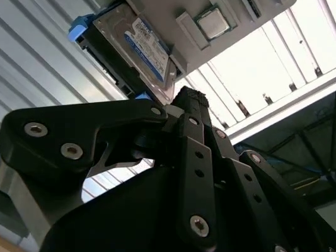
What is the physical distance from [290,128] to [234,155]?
55.42 inches

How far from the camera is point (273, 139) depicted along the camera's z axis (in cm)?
141.3

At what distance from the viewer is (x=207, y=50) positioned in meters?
0.335

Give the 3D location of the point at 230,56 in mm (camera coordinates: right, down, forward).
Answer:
(90, -100, 350)

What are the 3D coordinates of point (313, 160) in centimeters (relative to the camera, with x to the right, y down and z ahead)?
(86.6, 20.9, 146.6)

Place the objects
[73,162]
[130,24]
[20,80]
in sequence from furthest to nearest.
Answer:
[20,80] > [130,24] > [73,162]

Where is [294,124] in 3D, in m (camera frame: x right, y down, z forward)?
(0.697, -0.009, 1.350)

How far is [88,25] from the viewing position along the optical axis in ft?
0.621

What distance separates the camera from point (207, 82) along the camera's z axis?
37.7 cm

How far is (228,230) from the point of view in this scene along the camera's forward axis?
7.9 cm

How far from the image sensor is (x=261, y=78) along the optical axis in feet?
1.205

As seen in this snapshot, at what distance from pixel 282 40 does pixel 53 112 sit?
1.103 feet

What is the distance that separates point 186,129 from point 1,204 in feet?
0.247

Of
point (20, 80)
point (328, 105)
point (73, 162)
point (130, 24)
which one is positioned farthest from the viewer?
point (328, 105)

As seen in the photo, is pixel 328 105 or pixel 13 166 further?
pixel 328 105

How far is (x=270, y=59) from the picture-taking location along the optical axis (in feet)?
1.148

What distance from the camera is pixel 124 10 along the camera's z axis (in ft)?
0.855

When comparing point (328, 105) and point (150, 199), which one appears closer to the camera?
point (150, 199)

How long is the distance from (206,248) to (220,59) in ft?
1.066

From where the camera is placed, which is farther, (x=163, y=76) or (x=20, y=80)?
(x=20, y=80)

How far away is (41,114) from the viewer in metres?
0.083

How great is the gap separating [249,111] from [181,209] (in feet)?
1.172

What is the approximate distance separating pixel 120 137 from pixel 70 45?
30.6cm
